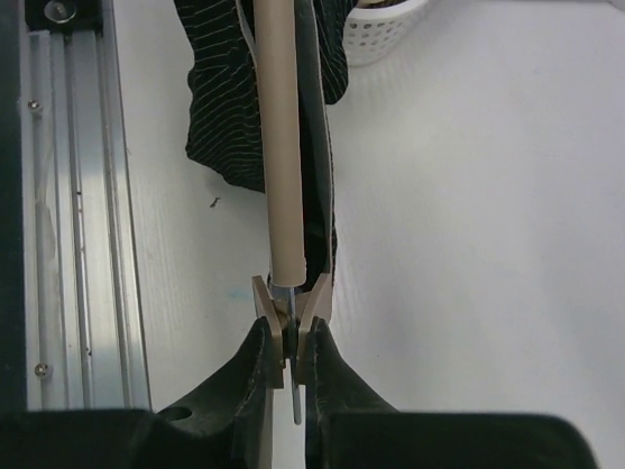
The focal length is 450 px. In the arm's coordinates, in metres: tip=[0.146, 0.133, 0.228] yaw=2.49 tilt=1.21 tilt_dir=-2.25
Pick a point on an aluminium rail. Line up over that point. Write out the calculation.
Aluminium rail: at (72, 224)
Going straight down, the gripper lands at: (294, 329)
Offset right in the image ~ -0.179 m
Offset up in the image ~ 0.131 m
Image right, in the arm's axes = (cos(yaw), sin(yaw)) = (cos(2.49), sin(2.49)) = (-0.795, 0.606)
Image up, in the arm's axes = (-sin(yaw), cos(yaw)) = (-0.606, -0.795)
Move = offset right * image right + offset up * image up = -0.179 * (-0.795, 0.606) + 0.131 * (-0.606, -0.795) = (0.063, -0.213) m
Target = tip + move = (0.146, 0.133) + (0.063, -0.213) = (0.209, -0.080) m
Length of the move = sqrt(0.063**2 + (-0.213)**2) = 0.222 m
Lined up to begin with (within 0.02 m)? 0.222 >= 0.02, so no
